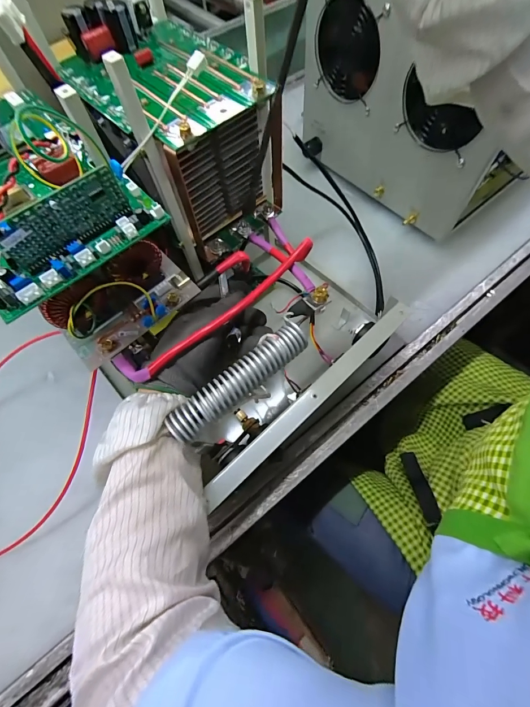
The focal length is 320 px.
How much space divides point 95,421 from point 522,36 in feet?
1.669

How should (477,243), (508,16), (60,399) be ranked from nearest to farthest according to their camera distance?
1. (508,16)
2. (60,399)
3. (477,243)

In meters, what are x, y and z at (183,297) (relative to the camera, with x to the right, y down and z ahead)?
(-0.078, -0.055, 0.309)

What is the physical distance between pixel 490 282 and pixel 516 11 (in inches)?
15.01

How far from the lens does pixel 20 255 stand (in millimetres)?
200

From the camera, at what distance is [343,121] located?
1.633 ft

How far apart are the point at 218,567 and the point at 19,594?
0.219 meters

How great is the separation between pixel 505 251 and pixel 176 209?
0.520m

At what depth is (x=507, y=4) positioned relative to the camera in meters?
0.170

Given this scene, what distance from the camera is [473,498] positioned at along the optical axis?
0.798 feet

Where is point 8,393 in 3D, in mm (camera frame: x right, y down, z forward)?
(-355, 54, 445)

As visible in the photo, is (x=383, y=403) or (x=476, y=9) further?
(x=383, y=403)

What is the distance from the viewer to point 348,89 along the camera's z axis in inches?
17.88

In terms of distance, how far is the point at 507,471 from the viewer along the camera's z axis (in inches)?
8.51

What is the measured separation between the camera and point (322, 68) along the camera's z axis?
1.515ft

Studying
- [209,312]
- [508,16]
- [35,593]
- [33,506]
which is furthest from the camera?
[33,506]

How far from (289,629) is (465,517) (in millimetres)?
562

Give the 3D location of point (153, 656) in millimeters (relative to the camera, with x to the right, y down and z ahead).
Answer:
(-65, 177, 189)

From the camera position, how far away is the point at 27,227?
7.59 inches

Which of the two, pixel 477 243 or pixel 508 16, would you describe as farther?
pixel 477 243

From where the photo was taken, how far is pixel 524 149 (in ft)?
0.820

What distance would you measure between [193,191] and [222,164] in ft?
0.136
